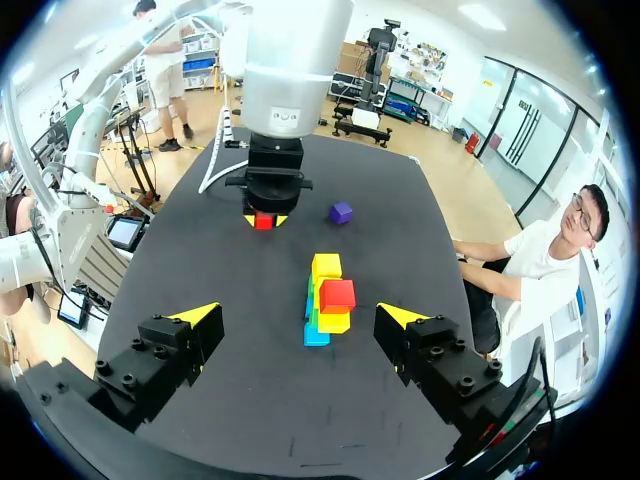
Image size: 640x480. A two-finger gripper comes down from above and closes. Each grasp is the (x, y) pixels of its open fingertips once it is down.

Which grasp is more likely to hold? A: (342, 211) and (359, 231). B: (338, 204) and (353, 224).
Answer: B

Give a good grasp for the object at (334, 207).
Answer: [[322, 219], [356, 212]]

